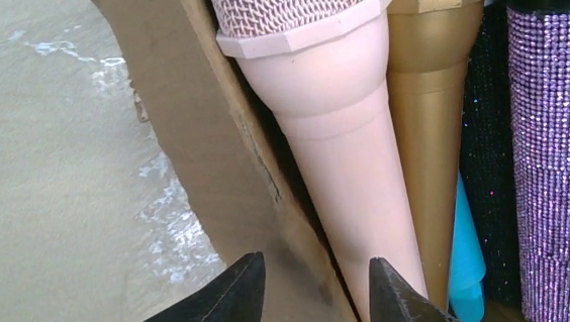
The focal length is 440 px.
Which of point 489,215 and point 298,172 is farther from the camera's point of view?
point 489,215

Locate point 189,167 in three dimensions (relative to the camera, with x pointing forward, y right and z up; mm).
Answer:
(159, -33, -2)

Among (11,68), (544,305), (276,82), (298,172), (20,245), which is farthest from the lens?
(20,245)

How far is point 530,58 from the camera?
14.5 cm

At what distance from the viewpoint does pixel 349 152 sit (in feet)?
0.427

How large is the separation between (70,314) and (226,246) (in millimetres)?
159

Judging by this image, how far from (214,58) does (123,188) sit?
0.535 feet

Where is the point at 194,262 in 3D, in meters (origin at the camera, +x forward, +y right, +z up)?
(0.281, -0.056, -0.065)

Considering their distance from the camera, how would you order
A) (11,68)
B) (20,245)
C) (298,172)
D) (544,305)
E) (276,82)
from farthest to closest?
(20,245), (11,68), (544,305), (298,172), (276,82)

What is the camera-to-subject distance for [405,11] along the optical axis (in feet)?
0.433

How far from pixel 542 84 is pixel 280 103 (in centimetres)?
9.5

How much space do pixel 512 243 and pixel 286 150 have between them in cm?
15.2

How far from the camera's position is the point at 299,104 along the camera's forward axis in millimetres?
121

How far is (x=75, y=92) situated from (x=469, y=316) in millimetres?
249

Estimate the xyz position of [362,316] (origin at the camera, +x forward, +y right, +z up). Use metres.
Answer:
(0.163, 0.030, -0.060)

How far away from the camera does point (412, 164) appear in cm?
16.6

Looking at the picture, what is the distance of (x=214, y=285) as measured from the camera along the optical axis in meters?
0.111

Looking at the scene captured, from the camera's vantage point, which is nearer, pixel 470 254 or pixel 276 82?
pixel 276 82

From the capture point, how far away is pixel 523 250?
8.01 inches

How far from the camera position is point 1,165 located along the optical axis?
25.0cm

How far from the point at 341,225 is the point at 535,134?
0.085m

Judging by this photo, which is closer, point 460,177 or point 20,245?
point 460,177

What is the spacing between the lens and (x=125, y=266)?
27.5cm
